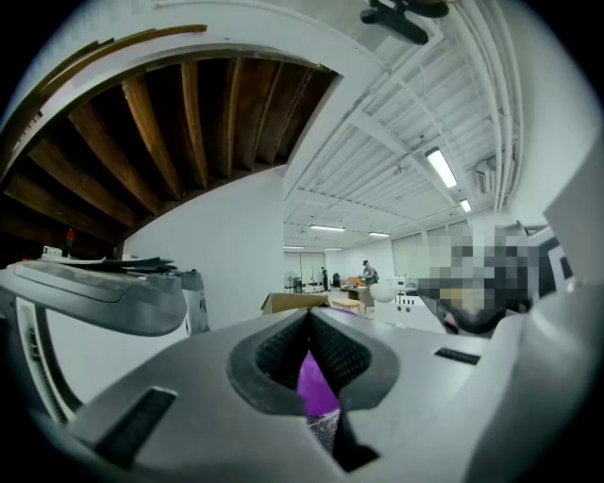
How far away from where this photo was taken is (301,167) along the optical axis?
5.550 ft

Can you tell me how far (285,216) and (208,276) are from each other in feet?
8.82

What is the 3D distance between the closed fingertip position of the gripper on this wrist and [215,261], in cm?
149.5

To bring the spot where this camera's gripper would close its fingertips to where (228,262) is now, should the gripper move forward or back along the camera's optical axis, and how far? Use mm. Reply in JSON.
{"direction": "forward", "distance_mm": 1248}

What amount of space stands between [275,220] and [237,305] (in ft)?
3.49

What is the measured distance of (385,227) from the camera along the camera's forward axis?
4.53m

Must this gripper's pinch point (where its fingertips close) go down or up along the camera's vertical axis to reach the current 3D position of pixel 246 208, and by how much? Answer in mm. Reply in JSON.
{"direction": "up", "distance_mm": 412}

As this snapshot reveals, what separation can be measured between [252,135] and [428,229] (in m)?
5.99

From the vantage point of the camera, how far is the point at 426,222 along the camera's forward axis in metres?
3.92

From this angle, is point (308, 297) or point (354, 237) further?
point (354, 237)

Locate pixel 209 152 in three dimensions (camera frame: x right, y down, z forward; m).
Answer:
(-0.822, -0.754, 0.979)

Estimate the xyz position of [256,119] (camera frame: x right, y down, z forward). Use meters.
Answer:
(-0.387, -0.951, 0.892)

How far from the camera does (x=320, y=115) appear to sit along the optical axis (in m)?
1.00

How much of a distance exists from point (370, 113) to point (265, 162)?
1.31m

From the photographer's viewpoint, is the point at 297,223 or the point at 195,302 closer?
the point at 195,302

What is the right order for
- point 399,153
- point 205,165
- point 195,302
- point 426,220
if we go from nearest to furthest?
point 195,302, point 205,165, point 399,153, point 426,220

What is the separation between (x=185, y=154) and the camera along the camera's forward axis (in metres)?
0.78

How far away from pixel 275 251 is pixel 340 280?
14.242 ft

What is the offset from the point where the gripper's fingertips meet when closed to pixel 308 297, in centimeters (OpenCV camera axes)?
(1.5, 44.2, 105.4)

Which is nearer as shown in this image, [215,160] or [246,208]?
[215,160]

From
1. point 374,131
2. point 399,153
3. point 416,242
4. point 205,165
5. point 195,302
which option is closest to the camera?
point 195,302

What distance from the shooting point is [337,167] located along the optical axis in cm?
201.5

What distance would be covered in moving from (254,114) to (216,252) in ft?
4.21

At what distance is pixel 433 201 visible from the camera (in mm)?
2857

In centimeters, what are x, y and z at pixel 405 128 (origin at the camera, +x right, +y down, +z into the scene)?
(119.2, -132.8, 123.1)

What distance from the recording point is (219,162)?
44.20 inches

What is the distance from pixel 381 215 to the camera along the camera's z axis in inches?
144.98
